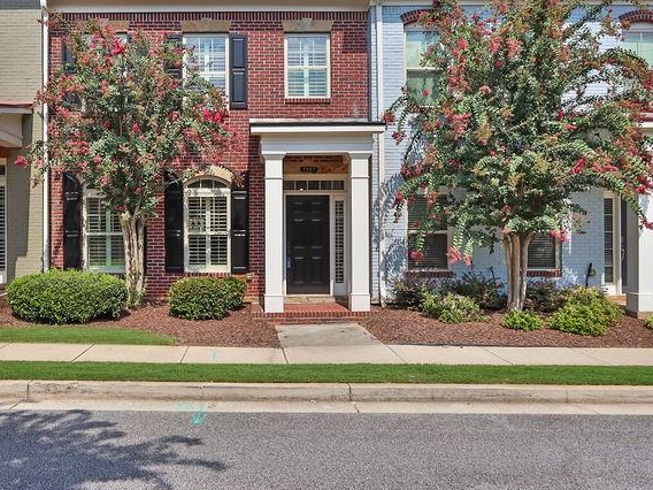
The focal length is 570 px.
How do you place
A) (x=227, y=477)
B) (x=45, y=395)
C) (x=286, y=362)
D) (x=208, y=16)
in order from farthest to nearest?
(x=208, y=16) > (x=286, y=362) > (x=45, y=395) > (x=227, y=477)

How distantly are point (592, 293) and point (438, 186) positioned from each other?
3806mm

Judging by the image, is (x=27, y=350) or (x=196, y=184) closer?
(x=27, y=350)

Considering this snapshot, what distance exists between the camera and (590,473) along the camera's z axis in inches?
200

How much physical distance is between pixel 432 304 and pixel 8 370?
779cm

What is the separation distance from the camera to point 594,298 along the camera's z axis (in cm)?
1181

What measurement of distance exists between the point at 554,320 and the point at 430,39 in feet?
21.8

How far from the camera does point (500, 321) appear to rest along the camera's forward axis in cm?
1141

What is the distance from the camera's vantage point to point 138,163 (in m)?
10.6

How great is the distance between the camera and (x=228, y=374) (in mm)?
7123

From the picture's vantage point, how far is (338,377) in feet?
23.6

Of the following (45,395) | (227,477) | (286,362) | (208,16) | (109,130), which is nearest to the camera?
(227,477)

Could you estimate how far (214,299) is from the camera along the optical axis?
10867 millimetres

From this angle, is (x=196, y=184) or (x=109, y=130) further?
(x=196, y=184)

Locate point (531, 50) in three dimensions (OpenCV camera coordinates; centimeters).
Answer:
(354, -344, 1039)

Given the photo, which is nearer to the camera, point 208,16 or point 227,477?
point 227,477

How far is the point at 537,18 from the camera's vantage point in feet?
34.5

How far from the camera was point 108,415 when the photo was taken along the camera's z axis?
5875mm

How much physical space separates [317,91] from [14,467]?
10706 millimetres

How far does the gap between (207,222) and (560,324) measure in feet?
24.7

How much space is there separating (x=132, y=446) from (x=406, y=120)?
9.76m

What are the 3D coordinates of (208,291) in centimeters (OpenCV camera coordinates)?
(-232, 90, 1091)

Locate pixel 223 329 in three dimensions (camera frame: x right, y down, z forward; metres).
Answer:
(-1.89, 1.51, 10.18)
